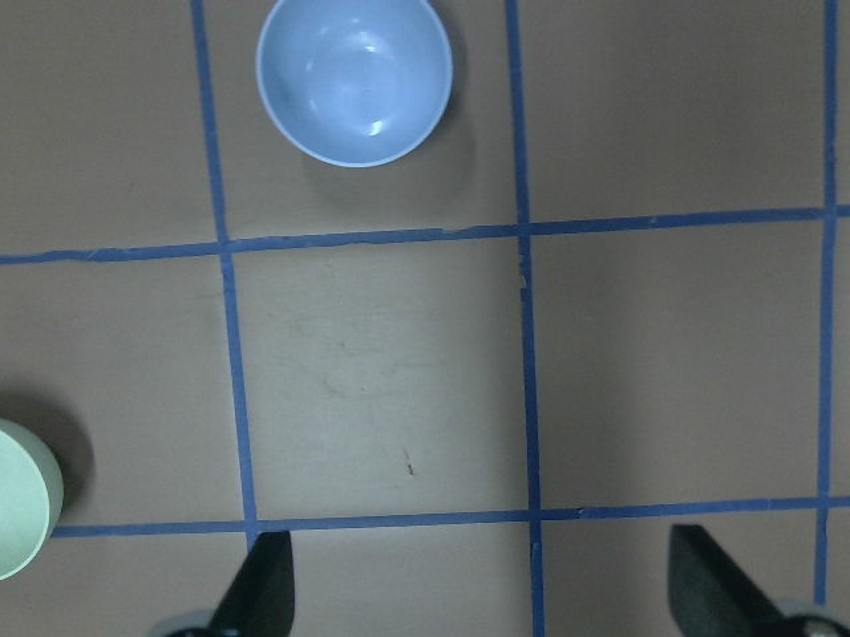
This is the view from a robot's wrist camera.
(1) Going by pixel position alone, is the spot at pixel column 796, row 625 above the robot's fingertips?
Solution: no
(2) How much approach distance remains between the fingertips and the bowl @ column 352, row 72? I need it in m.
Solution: 0.336
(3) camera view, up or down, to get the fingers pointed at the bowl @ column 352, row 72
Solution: up
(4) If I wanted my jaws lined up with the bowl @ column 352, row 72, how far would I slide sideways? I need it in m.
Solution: left 0.073
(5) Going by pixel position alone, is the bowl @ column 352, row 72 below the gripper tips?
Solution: no
